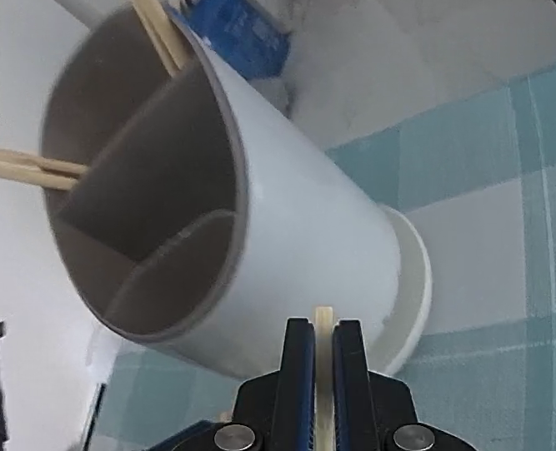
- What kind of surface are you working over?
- It is a surface covered with a teal and white checked cloth.
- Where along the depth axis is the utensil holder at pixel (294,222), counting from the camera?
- 17.4 cm
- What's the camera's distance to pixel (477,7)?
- 97.8 cm
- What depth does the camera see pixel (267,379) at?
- 10.2 cm
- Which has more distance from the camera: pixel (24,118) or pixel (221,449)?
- pixel (24,118)
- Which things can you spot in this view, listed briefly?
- White divided holder, wooden sticks, checked cloth, blue packet-like item, black gripper fingers
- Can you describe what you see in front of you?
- I see a white cylindrical holder with a dark, divided interior and thin wooden sticks in it, standing on a checked cloth. My black gripper fingers are at the bottom of the view with a thin, pale stick between them. Something blue lies behind the holder.
